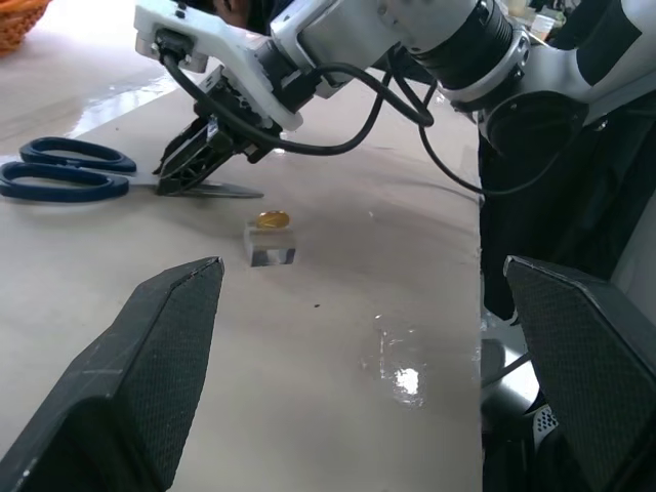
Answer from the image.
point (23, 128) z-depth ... 12.1 inches
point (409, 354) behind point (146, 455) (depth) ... 6.0 inches
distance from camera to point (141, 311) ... 2.7 inches
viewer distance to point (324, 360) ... 7.8 inches
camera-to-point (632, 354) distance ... 2.4 inches
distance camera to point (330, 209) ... 12.2 inches
